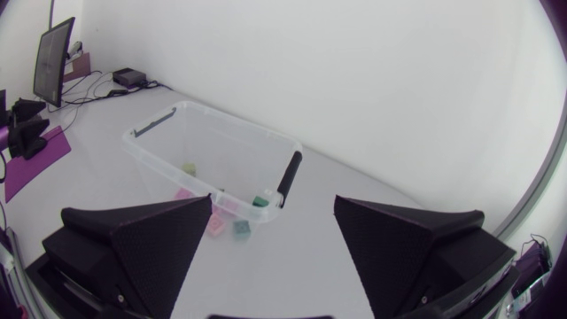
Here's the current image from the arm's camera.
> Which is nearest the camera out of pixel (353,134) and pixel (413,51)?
Pixel (413,51).
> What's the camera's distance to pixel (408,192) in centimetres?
61.5 centimetres.
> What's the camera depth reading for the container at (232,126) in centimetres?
38.6 centimetres.
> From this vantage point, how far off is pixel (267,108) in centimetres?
70.6 centimetres.
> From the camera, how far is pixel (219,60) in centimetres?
69.4 centimetres.
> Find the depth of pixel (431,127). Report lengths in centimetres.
48.9 centimetres.
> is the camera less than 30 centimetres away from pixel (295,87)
Nope.
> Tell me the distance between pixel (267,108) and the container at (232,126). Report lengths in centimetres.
34.0 centimetres.
